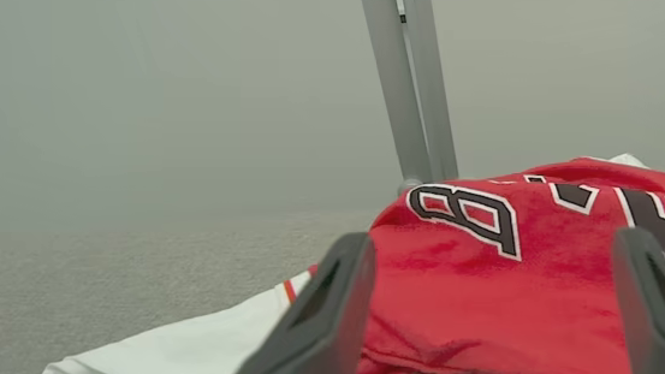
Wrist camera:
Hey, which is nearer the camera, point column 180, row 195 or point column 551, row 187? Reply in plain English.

It's point column 551, row 187.

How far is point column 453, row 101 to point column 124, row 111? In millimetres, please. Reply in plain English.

I get 436 mm.

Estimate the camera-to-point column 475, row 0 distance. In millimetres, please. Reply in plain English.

625 mm.

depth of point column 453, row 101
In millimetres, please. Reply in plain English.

The depth is 685 mm.

